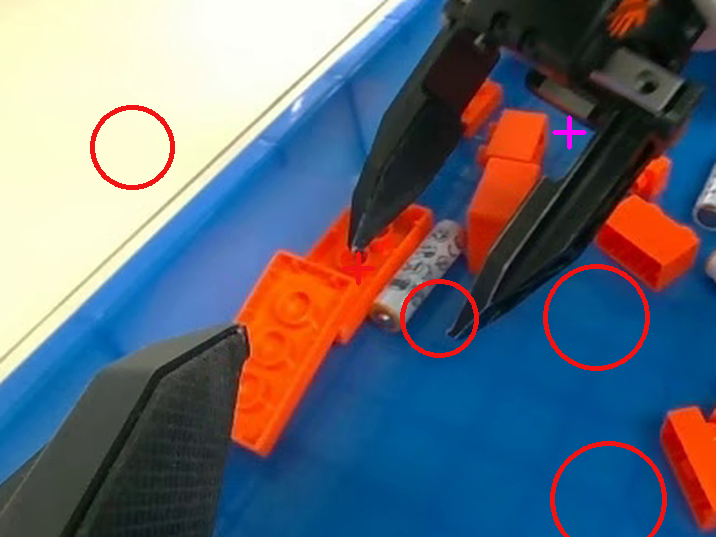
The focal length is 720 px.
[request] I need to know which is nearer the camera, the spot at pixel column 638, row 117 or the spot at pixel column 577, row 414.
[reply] spot at pixel column 638, row 117
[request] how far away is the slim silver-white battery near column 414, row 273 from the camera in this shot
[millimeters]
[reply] 243
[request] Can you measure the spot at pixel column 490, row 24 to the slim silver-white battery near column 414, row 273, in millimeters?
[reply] 90
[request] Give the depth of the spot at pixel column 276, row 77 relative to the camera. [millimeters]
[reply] 365
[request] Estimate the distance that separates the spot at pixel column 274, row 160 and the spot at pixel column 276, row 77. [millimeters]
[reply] 153
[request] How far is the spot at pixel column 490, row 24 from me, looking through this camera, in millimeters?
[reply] 181
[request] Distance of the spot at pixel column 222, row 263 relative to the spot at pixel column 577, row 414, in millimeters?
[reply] 117
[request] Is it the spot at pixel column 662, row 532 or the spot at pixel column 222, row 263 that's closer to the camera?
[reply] spot at pixel column 662, row 532
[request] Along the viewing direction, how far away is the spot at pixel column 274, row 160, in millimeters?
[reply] 226
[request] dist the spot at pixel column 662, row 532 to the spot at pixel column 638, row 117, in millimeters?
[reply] 111
